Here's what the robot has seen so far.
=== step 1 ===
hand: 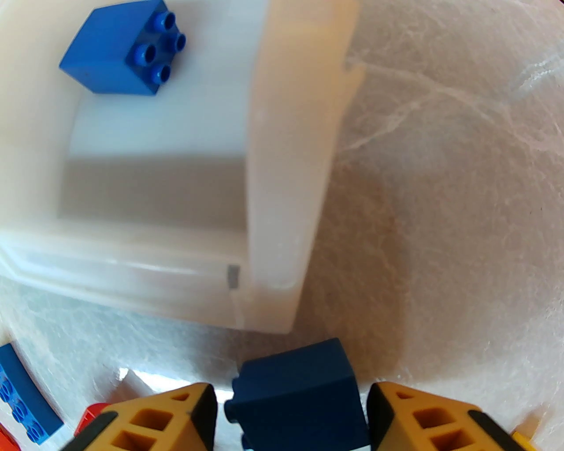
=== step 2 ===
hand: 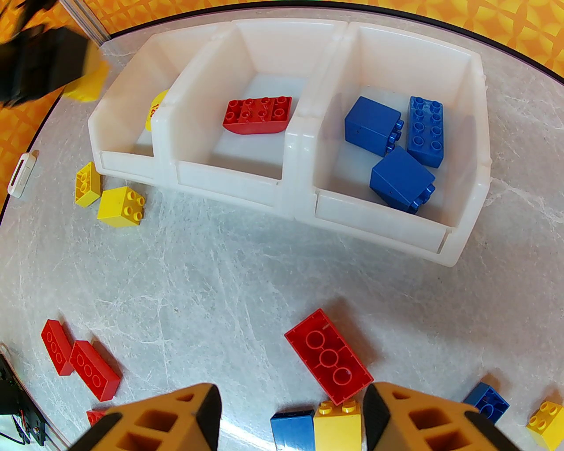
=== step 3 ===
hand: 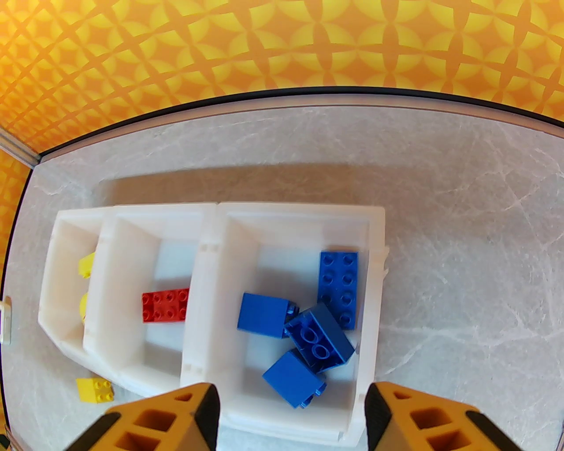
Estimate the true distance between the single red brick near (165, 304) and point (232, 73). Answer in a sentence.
The vector from the single red brick near (165, 304) to point (232, 73) has a length of 0.289m.
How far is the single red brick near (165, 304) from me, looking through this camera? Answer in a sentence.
The estimated depth of the single red brick near (165, 304) from the camera is 0.267m.
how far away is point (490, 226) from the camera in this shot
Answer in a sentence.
From the viewpoint of this photo, point (490, 226) is 0.235m away.
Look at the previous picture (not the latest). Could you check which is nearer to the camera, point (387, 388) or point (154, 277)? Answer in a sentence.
Between point (387, 388) and point (154, 277), the one closer to the camera is point (387, 388).
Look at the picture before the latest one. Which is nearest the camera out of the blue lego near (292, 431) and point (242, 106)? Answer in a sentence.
Weighing the blue lego near (292, 431) against point (242, 106) for camera distance, the nearer is the blue lego near (292, 431).
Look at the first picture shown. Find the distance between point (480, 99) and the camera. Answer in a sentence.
Seen from the camera, point (480, 99) lies at a depth of 0.104m.
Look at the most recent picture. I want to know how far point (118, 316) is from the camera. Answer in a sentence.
The distance from the camera to point (118, 316) comes out to 0.246m.
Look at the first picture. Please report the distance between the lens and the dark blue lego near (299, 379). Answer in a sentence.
The distance from the camera to the dark blue lego near (299, 379) comes out to 0.083m.
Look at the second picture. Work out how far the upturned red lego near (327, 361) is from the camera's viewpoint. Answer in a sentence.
Seen from the camera, the upturned red lego near (327, 361) lies at a depth of 0.190m.
